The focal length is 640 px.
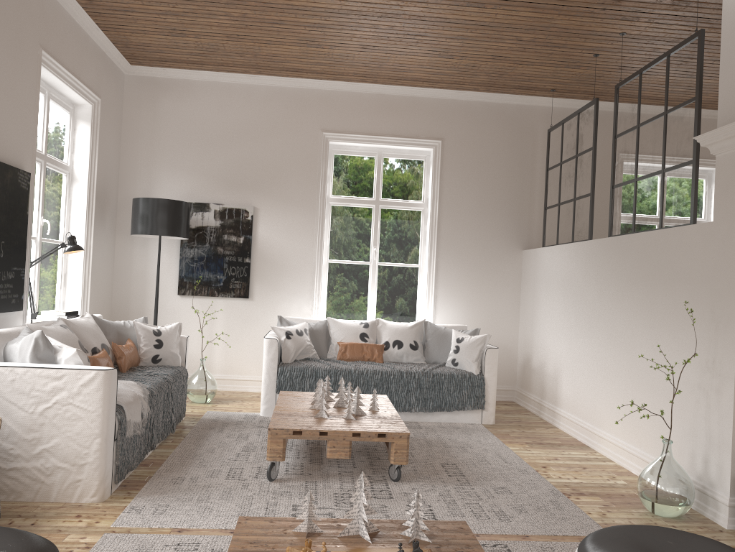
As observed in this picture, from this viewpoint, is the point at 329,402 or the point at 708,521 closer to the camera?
the point at 708,521

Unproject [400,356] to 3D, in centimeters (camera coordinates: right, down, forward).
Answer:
(29, 71, 558)

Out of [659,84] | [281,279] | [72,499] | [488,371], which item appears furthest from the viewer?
[281,279]

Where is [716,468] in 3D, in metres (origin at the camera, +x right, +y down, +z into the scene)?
(1.78, 0.98, 3.25)

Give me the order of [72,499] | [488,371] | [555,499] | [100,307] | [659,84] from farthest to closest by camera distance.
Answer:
1. [100,307]
2. [488,371]
3. [659,84]
4. [555,499]
5. [72,499]

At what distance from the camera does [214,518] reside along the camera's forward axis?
2904 mm

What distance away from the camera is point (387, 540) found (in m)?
2.01

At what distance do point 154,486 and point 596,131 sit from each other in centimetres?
418

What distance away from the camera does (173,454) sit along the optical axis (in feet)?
12.8

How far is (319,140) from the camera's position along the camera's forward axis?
6333mm

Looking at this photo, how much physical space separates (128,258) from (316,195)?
1928 millimetres

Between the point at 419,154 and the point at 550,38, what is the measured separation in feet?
6.38

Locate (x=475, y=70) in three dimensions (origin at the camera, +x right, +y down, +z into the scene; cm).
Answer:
(98, -186, 578)

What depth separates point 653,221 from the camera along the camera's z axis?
4220 millimetres

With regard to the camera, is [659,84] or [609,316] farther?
[609,316]

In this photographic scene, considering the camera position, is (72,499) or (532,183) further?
(532,183)

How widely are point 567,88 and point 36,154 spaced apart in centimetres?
467

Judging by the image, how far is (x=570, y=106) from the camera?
653 cm

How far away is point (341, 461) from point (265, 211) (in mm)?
3066

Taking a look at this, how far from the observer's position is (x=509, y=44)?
16.8 ft

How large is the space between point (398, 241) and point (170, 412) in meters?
3.16

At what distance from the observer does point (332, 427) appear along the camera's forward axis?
3544mm

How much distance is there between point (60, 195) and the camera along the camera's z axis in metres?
5.32
